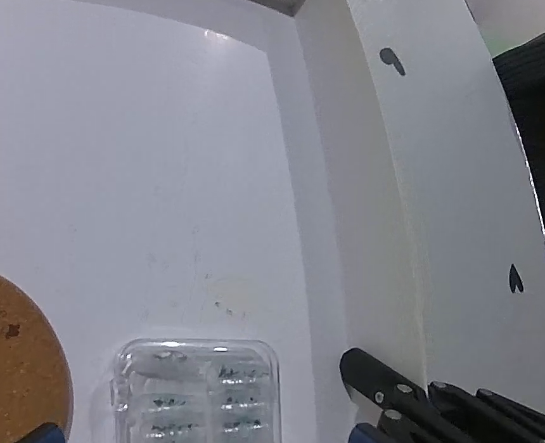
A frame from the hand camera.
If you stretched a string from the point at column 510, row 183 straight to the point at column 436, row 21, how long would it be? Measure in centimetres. 18.6cm
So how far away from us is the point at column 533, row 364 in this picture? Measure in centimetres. 35.7cm
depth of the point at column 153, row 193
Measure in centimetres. 20.8cm
